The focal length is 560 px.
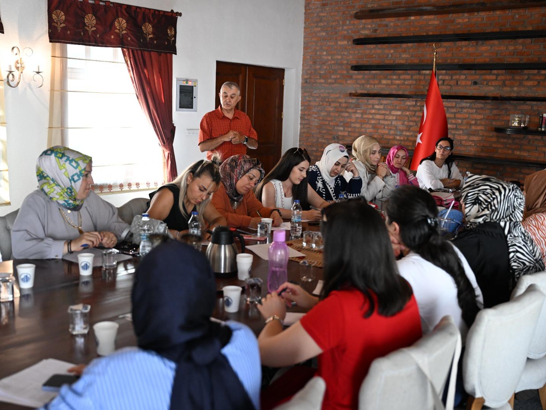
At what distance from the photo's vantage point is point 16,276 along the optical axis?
8.18 ft

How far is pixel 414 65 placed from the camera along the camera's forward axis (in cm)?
775

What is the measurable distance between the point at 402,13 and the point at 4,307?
23.1 feet

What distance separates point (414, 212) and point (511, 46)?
5757mm

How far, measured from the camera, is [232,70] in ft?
25.7

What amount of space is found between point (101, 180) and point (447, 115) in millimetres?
4640

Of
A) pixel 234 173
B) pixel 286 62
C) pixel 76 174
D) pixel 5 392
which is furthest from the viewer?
pixel 286 62

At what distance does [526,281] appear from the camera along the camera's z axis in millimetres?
2246

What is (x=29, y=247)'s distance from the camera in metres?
2.75

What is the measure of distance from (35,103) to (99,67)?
0.88 m

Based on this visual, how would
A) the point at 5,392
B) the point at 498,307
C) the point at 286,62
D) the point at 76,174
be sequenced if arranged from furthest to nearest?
1. the point at 286,62
2. the point at 76,174
3. the point at 498,307
4. the point at 5,392

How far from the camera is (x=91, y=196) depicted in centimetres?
321

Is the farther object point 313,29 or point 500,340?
point 313,29

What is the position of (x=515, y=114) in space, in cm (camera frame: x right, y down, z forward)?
(310, -115, 713)

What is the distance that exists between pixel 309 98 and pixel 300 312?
7062 mm

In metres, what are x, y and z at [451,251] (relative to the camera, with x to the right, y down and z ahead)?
(0.71, 0.19, 2.22)

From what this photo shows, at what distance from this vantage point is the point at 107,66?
21.1 feet

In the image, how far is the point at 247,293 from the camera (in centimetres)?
237

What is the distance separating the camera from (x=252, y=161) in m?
4.18

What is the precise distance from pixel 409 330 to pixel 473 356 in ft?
1.14

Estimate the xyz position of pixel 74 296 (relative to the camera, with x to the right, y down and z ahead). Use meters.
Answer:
(-0.80, 0.37, 2.26)

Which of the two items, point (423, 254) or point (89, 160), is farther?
point (89, 160)

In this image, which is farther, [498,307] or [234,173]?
[234,173]
